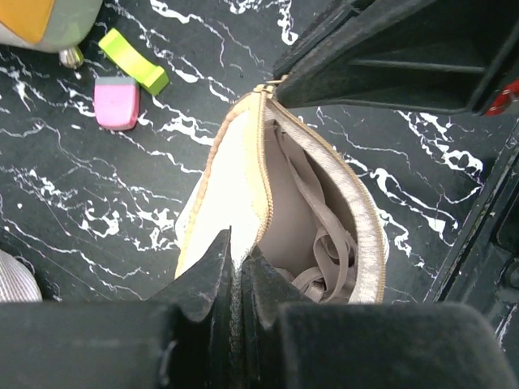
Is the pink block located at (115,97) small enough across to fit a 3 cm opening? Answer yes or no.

No.

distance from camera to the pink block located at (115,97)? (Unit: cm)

36.2

